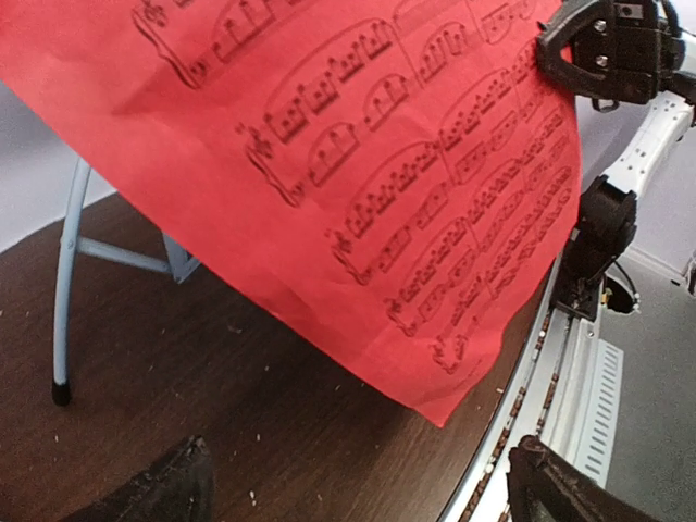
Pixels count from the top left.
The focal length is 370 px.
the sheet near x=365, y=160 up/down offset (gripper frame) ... up 2.8 in
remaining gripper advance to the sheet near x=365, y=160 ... 2.2 in
